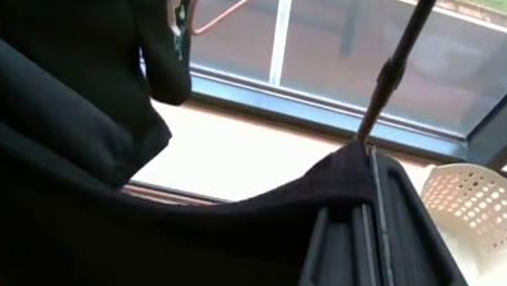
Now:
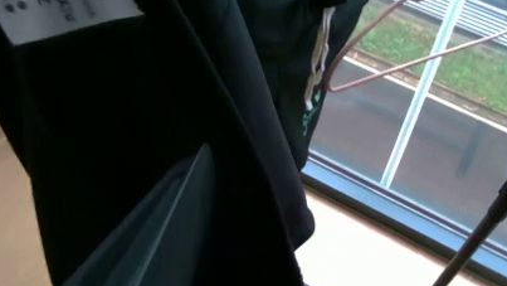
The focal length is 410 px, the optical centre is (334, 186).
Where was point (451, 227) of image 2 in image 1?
[346, 110]
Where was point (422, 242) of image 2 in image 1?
[327, 127]
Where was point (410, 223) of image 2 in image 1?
[312, 112]
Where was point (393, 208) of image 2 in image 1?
[287, 105]
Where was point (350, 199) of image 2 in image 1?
[248, 102]
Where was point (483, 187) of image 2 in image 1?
[373, 62]
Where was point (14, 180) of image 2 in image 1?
out of view
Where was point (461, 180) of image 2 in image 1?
[351, 60]
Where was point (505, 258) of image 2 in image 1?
[403, 125]
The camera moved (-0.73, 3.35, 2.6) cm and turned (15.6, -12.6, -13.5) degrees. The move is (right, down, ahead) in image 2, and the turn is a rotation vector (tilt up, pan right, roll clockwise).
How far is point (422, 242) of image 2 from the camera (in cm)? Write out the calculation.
In image 1: (327, 127)
Lens distortion: small
Without the rotation = (327, 127) rotated by (-15.6, 12.6, 13.5) degrees = (419, 250)
Shift in y = 250 - 242 = 8 px, too small to triangulate
Estimated depth ≈ 151.9 cm
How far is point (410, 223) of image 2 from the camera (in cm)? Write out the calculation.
In image 1: (312, 112)
Lens distortion: small
Without the rotation = (312, 112) rotated by (-15.6, 12.6, 13.5) degrees = (407, 231)
Shift in y = 231 - 223 = 8 px, too small to triangulate
Estimated depth ≈ 152.1 cm
